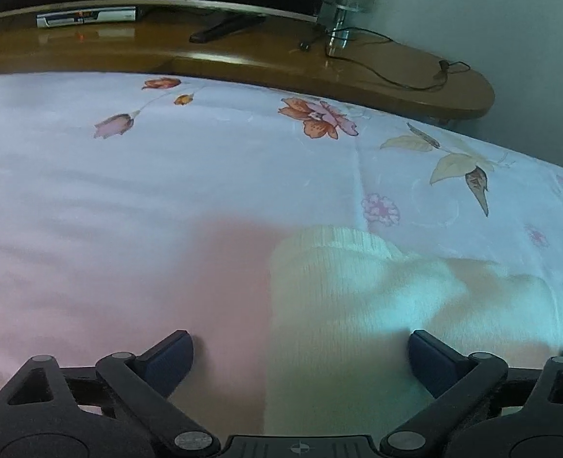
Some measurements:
What depth does the camera see pixel x=486, y=104 at? Roughly 27.9 in
The small white knitted garment at x=373, y=291 and the pink floral bedsheet at x=106, y=213: which is further from the camera? The pink floral bedsheet
Is pixel x=75, y=338 set back farther from the camera than pixel x=547, y=3? (yes/no) No
How far away does the set-top box at x=86, y=16 sit from the point where this was shot? Roughly 25.5 in
